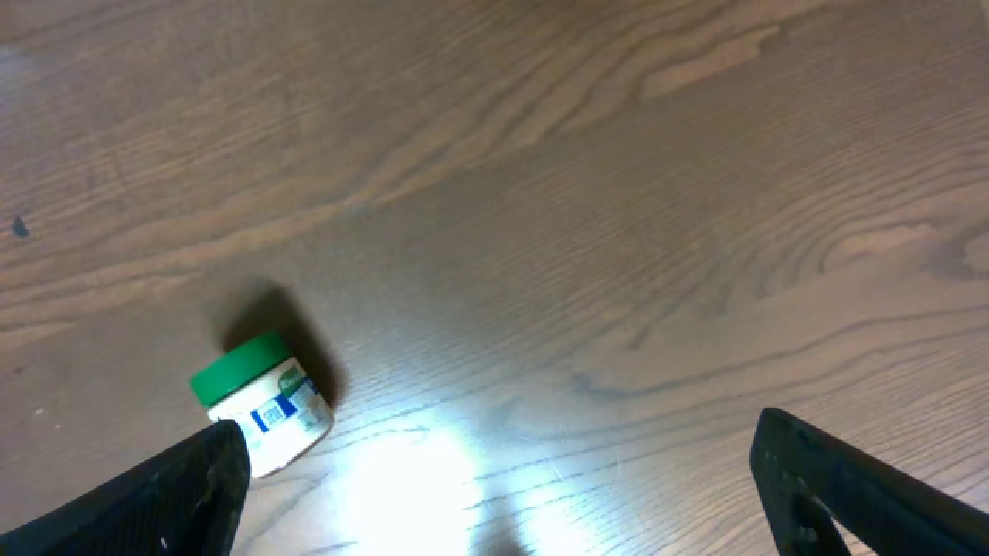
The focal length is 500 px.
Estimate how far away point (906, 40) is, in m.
0.394
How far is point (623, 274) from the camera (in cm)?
39.6
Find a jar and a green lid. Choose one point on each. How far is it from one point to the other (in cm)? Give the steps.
Jar: at (255, 391), depth ≈ 32.2 cm
Green lid: at (258, 354), depth ≈ 33.9 cm
Offset in the image plane ≈ 2.2 cm
Depth offset = 33.9 − 32.2 = 1.7 cm
Total distance = √(offset in the image plane² + depth offset²) = √(2.2² + 1.7²) = 2.8 cm
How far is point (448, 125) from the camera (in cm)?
38.4
